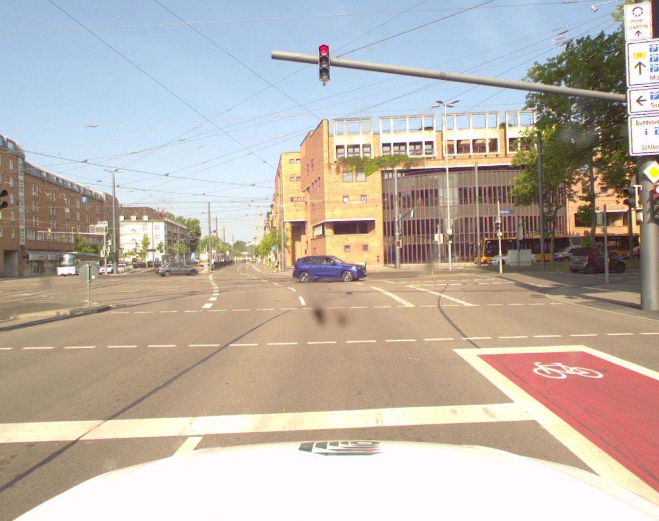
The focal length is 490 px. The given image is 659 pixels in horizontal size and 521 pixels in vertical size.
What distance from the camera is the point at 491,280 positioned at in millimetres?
26017

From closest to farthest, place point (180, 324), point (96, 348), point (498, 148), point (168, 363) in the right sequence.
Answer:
point (168, 363)
point (96, 348)
point (180, 324)
point (498, 148)

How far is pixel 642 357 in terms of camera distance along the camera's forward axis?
7.04 meters

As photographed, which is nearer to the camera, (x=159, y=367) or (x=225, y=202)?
(x=159, y=367)

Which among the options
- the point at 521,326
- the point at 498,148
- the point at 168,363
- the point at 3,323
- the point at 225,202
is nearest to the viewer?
the point at 168,363

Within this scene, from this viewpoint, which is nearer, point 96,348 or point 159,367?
point 159,367

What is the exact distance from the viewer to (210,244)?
7088 cm

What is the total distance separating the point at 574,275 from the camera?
90.6ft

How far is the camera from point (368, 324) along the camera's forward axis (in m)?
11.1

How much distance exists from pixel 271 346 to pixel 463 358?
3.21 meters

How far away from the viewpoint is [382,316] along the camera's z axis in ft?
40.8

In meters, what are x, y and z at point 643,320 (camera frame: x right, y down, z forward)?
(7.13, 1.33, 11.16)

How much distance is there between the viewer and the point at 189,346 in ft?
28.1

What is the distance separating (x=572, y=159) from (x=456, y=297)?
2137 cm

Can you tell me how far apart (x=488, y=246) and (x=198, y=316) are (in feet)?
139

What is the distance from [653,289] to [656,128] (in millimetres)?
7557

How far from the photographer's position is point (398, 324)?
10892 millimetres

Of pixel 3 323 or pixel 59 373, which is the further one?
pixel 3 323

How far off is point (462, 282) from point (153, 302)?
15.1 meters

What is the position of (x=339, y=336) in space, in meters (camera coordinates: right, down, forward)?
(0.22, 1.42, 9.45)

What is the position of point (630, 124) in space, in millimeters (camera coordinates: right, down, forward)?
(7520, -3353, 12200)

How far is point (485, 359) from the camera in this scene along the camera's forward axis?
280 inches

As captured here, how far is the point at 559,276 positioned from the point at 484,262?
2386 centimetres
